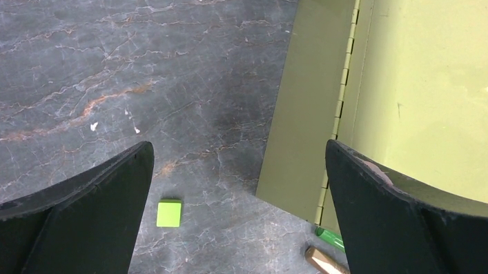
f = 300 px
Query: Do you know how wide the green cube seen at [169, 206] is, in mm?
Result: The physical width of the green cube seen at [169, 206] comes out to 24 mm.
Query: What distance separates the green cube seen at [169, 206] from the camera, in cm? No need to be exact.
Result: Seen from the camera, the green cube seen at [169, 206] lies at a depth of 32 cm.
